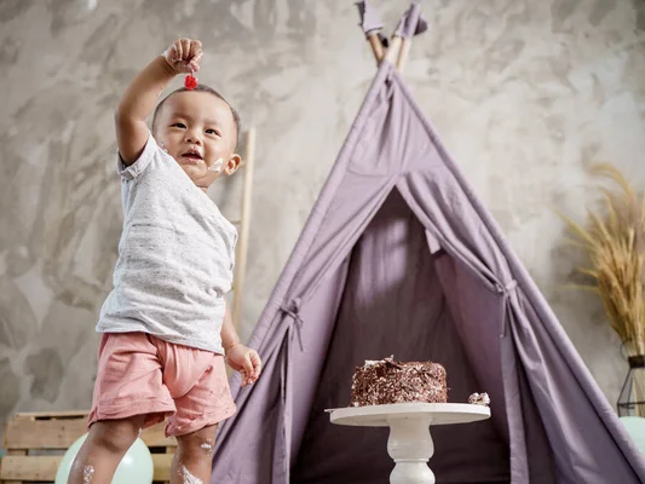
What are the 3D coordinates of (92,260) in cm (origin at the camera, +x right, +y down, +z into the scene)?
(-108, 9, 326)

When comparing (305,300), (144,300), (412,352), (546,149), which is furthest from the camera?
(546,149)

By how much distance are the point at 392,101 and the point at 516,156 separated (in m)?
0.88

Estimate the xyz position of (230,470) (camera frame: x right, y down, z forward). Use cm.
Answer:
(-25, 61, 187)

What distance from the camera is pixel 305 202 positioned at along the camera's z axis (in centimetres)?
313

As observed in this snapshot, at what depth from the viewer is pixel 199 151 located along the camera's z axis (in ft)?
4.49

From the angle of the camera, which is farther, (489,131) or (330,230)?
(489,131)

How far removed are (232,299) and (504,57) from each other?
63.1 inches

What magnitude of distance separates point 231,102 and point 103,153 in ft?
2.27

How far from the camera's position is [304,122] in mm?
3234

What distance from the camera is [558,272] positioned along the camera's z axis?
9.20 ft

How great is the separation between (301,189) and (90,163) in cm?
109

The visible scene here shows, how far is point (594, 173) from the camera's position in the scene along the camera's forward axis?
9.48 ft

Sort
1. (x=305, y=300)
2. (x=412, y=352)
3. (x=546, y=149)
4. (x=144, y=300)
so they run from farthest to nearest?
(x=546, y=149)
(x=412, y=352)
(x=305, y=300)
(x=144, y=300)

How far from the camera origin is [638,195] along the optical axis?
2.83 meters

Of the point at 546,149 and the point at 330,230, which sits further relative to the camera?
the point at 546,149

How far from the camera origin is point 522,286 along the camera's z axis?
6.45 feet

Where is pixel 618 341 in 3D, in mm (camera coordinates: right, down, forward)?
(1153, 388, 2718)

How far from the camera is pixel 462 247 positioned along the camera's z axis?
204cm

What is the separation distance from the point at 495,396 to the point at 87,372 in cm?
184

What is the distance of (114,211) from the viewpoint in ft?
10.8

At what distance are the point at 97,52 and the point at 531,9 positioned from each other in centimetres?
216

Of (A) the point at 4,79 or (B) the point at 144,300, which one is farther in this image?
(A) the point at 4,79
